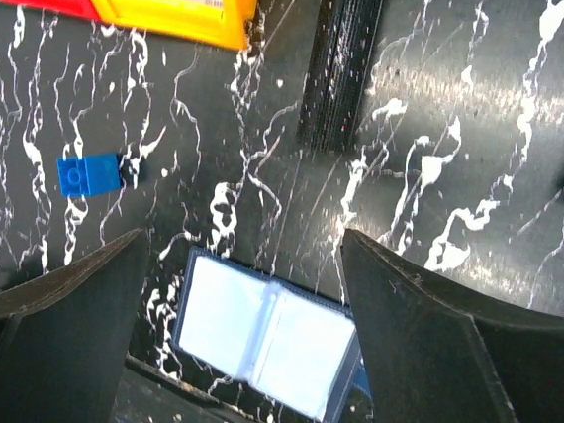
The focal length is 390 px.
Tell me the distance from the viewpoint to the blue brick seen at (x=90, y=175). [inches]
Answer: around 13 inches
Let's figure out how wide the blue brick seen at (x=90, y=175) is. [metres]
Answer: around 0.03 metres
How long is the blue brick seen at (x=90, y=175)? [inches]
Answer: around 2 inches
